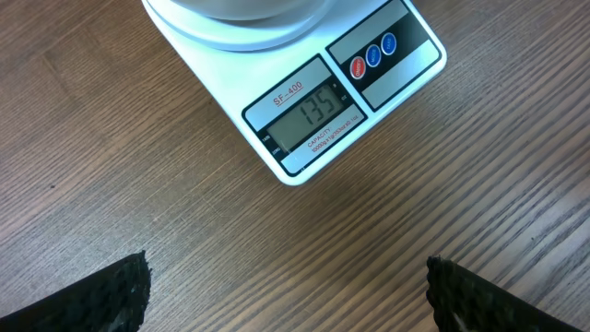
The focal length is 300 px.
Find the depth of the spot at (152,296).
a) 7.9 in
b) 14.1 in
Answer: a
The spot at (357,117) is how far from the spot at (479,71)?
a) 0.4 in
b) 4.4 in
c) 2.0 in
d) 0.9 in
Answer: b
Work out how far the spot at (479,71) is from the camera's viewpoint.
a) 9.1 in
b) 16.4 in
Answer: a
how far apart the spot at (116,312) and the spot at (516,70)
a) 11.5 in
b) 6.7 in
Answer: a
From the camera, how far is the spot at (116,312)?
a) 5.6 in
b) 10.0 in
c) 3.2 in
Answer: c
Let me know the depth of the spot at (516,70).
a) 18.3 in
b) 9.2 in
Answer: b
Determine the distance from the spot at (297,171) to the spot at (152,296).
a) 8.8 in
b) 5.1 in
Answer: b
